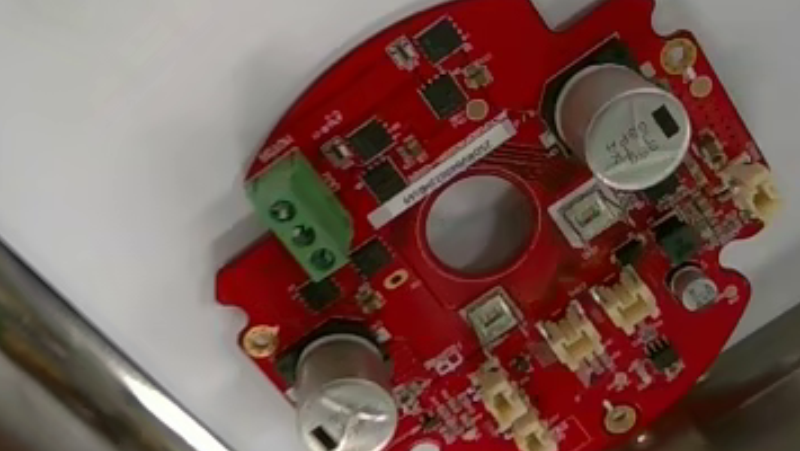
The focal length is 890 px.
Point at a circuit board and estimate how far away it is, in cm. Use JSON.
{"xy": [611, 298], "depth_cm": 15.0}
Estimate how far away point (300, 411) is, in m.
0.142
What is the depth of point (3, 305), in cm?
14.6
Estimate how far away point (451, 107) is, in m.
0.142
